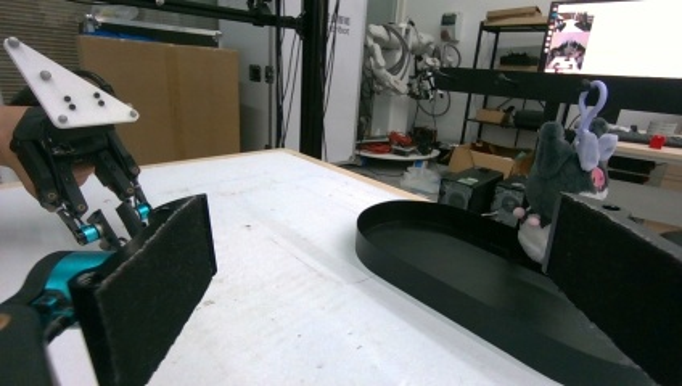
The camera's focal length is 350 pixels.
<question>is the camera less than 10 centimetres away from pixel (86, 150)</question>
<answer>no</answer>
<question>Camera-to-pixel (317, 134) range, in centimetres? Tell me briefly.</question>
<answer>I'd estimate 158 centimetres.</answer>
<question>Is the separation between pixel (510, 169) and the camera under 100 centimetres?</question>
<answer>no</answer>
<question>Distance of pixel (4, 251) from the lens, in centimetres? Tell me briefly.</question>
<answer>34 centimetres or so.</answer>
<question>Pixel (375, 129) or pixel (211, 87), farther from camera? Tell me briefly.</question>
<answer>The more distant is pixel (375, 129).</answer>
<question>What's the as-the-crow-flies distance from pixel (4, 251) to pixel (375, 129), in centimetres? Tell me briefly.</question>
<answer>That's roughly 308 centimetres.</answer>
